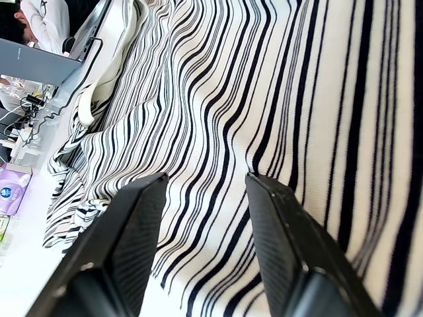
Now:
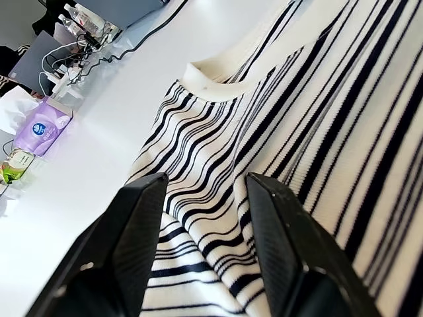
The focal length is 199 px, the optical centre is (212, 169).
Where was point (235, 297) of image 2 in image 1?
moved
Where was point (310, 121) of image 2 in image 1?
moved
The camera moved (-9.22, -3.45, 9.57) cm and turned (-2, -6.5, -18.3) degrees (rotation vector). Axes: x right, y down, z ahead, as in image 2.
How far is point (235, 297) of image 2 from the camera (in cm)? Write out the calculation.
Same point in image 1: it moved, so can't triangulate
Depth ~ 7.9 cm
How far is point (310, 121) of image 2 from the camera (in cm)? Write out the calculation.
Same point in image 1: it moved, so can't triangulate
Depth ~ 10.3 cm
